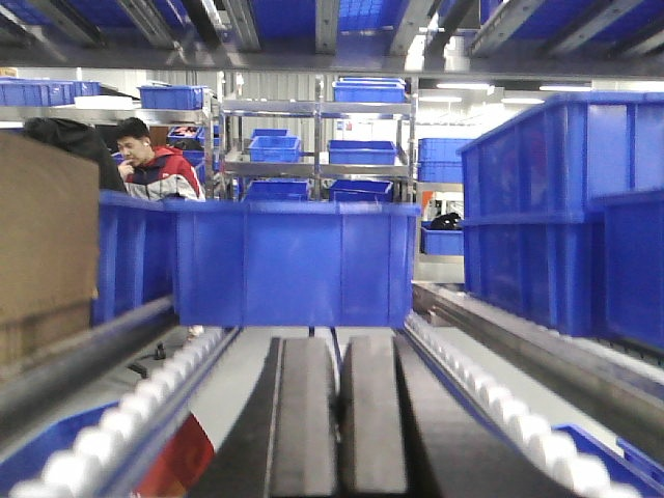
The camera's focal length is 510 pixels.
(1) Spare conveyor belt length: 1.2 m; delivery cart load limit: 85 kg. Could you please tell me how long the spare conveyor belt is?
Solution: The spare conveyor belt is 1.2 m long.
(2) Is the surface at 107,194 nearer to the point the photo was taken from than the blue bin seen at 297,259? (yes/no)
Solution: yes
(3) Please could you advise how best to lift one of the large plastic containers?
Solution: Grip both sides and keep it level
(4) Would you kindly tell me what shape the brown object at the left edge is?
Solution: It looks boxy, with flat sides.
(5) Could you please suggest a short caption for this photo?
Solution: Storage bins on warehouse racks
